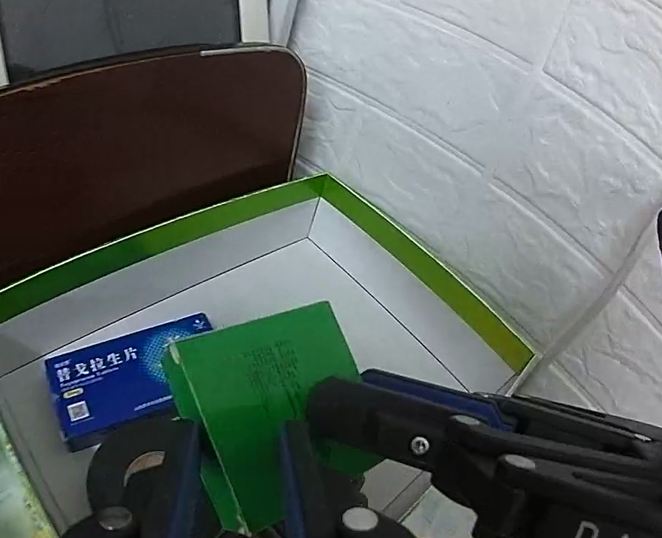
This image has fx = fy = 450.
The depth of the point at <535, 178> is 9.4in.
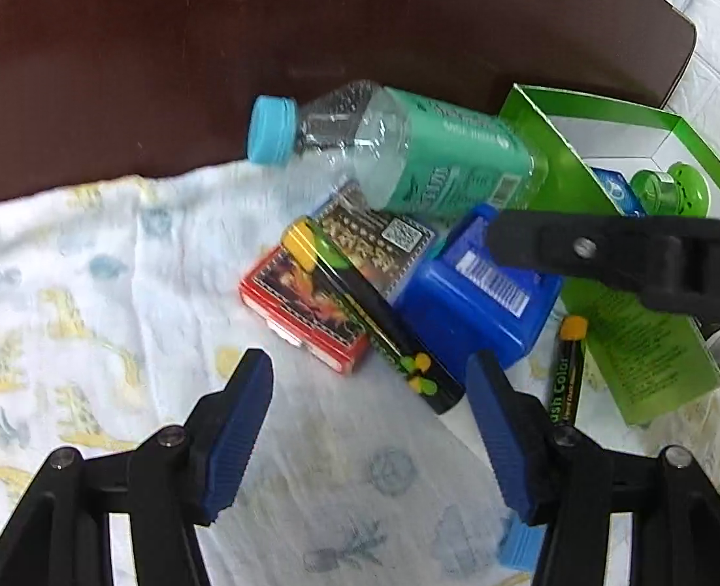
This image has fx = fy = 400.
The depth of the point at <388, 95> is 6.4in.
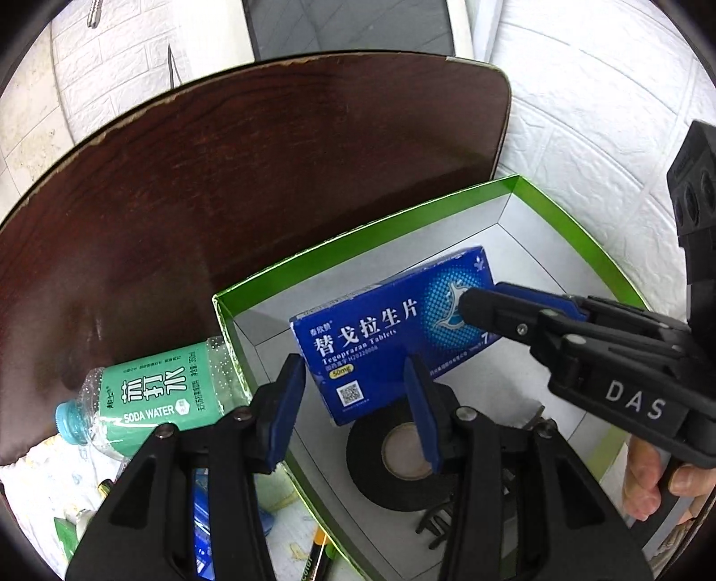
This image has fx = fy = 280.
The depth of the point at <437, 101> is 5.0in.
